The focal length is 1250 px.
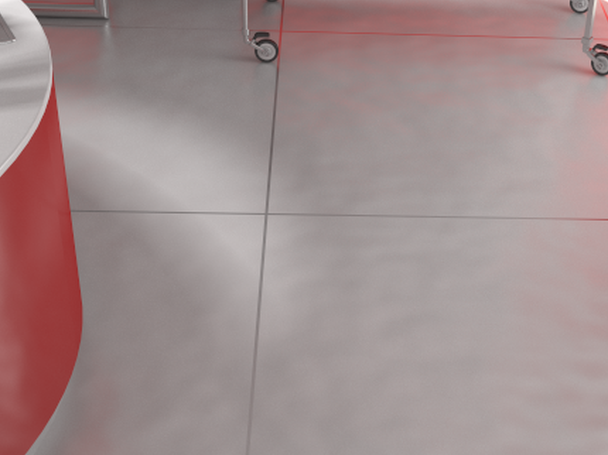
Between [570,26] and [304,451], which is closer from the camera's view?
[304,451]

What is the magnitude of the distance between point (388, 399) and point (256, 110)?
1774mm

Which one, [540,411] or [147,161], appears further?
[147,161]

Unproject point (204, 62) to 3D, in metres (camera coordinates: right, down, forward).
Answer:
(-0.41, -0.68, 5.32)

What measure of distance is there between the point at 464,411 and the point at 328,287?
703mm

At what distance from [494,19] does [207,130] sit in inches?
64.8

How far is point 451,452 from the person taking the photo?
3.34 metres

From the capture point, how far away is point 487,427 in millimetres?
3427

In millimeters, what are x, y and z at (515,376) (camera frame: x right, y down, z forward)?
(617, 435, 3610)

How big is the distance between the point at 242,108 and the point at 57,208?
1815 mm

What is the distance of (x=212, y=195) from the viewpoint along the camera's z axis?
444cm

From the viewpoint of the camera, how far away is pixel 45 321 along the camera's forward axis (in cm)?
322

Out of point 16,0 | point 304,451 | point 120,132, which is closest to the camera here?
point 304,451

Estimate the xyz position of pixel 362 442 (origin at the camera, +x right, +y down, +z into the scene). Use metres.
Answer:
(0.16, 0.59, 3.38)

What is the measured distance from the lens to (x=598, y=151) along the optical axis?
4.73 m

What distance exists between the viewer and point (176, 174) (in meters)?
4.56

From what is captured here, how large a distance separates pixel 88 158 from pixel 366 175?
3.32 ft

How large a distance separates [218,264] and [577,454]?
1.36 meters

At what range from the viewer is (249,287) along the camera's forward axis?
3.98m

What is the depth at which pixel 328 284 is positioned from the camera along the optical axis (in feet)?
13.1

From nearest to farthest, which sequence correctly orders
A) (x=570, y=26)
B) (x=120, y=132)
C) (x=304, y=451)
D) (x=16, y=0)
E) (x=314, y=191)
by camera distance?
(x=304, y=451), (x=16, y=0), (x=314, y=191), (x=120, y=132), (x=570, y=26)

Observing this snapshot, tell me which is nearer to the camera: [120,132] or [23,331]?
[23,331]

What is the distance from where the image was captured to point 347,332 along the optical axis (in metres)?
3.79
